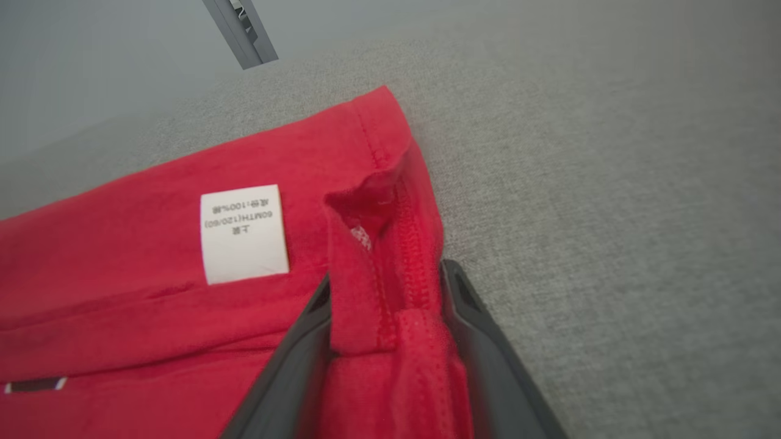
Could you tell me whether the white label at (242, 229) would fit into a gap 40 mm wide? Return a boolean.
true
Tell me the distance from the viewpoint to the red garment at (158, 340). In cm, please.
In this image, the depth of the red garment at (158, 340) is roughly 10.0 cm.
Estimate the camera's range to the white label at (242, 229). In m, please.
Measured from the camera, the white label at (242, 229) is 0.105 m away.
